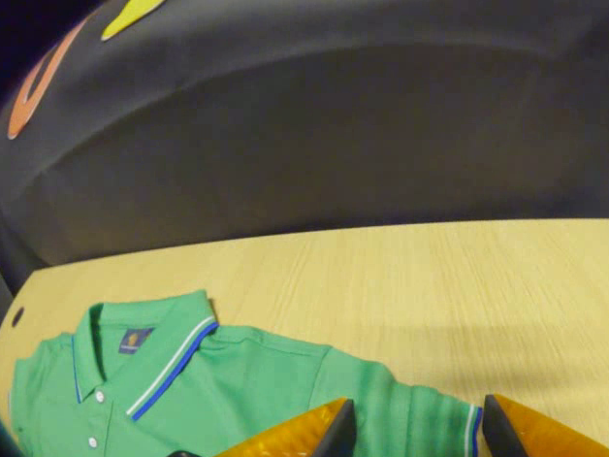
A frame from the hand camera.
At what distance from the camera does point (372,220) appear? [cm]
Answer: 31.3 centimeters.
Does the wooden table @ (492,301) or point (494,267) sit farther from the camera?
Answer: Point (494,267).
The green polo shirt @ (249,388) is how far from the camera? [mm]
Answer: 165 millimeters.
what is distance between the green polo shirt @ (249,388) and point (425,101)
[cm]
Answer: 27.7 centimeters.
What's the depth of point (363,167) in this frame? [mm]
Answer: 283 millimeters.
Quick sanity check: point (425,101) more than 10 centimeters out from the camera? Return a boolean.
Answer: True
